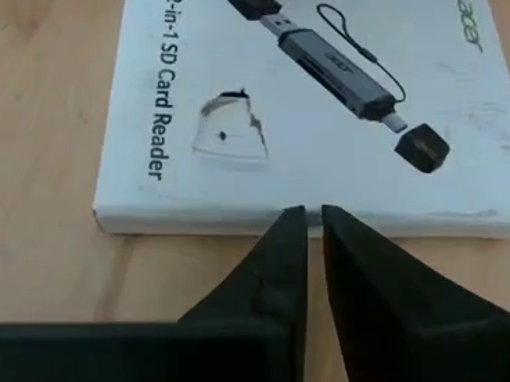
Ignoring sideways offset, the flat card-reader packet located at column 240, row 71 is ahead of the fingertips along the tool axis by 0.8 inches.
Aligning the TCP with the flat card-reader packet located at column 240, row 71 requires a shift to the left.
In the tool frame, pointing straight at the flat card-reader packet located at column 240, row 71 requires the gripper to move up.
